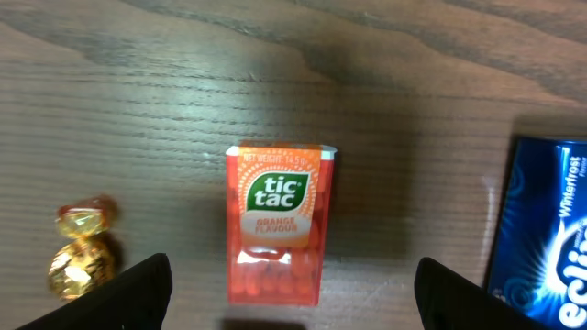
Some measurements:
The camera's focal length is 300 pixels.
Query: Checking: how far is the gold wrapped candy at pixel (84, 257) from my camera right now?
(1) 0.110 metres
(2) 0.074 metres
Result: (1)
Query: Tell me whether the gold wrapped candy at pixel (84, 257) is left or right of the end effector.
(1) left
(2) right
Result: (1)
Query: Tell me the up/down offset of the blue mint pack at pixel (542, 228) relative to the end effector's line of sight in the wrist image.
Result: 0.003 metres up.
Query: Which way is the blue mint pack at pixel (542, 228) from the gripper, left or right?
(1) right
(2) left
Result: (1)
